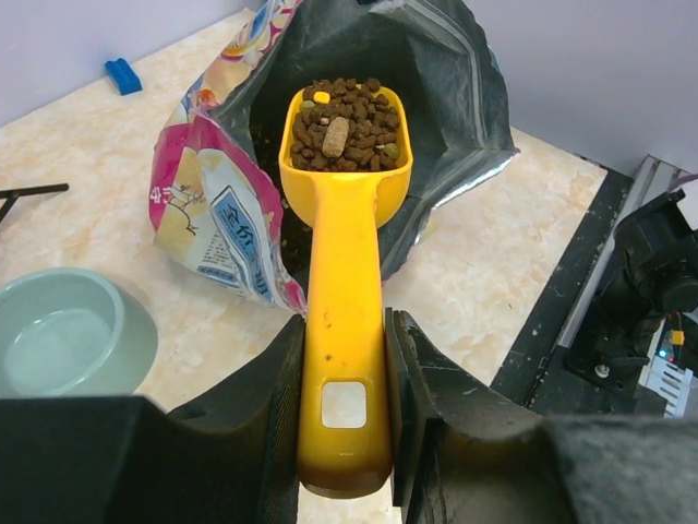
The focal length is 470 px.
Of the surface at x=685, y=150 and the surface at x=310, y=358, the one farther from the camera is the surface at x=685, y=150.
The distance from the camera to the surface at x=161, y=119 is 26.5 in.
From the lens, the surface at x=99, y=116 is about 26.2 in away.
In camera coordinates, the surface at x=108, y=149 has a depth of 24.7 in.
The surface at x=554, y=353 sits 19.2 in from the camera.
The Euclidean distance from the surface at x=60, y=58 to the surface at x=554, y=353 measures 29.5 in.
